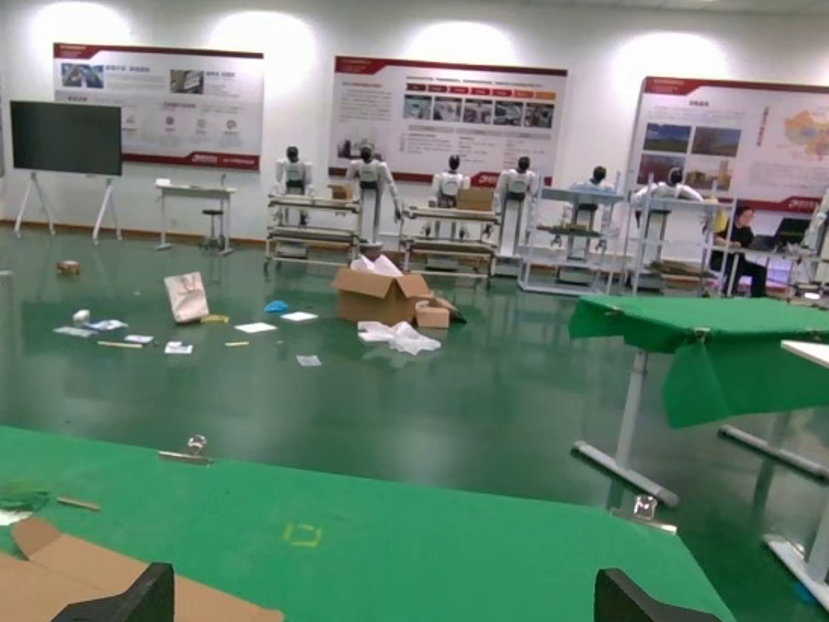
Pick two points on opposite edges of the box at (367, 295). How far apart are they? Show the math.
True span ≈ 59.5 cm
Edges: (339, 293), (415, 301)
Span in the image = √((415 - 339)² + (301 - 293)²) = 76 px
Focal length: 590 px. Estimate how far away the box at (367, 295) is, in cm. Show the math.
Depth = focal length · true span / span in the image = 590 · 59.5 / 76 = 461.9 cm
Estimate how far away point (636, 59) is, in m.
6.427
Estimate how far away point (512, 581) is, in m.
0.602
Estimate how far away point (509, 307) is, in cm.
529.8
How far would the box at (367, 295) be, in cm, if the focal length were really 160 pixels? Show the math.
Depth = focal length · true span / span in the image = 160 · 59.5 / 76 = 125.3 cm
